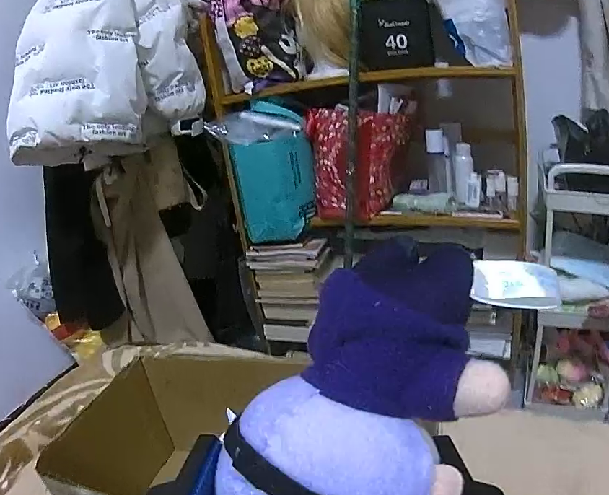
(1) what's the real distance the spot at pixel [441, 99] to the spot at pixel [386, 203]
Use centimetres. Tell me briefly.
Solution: roughly 36 cm
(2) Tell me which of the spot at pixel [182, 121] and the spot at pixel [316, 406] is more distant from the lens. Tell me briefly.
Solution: That's the spot at pixel [182, 121].
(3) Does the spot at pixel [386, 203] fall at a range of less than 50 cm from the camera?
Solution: no
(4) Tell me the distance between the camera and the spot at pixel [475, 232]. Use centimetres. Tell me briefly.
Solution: The depth is 99 cm.
